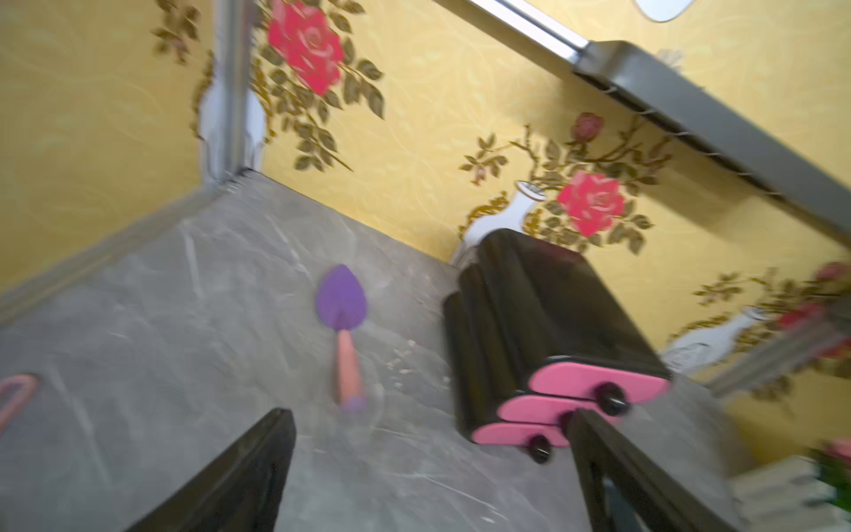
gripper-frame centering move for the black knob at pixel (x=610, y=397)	18 cm to the right and 16 cm down.
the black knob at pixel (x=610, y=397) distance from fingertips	28 cm.
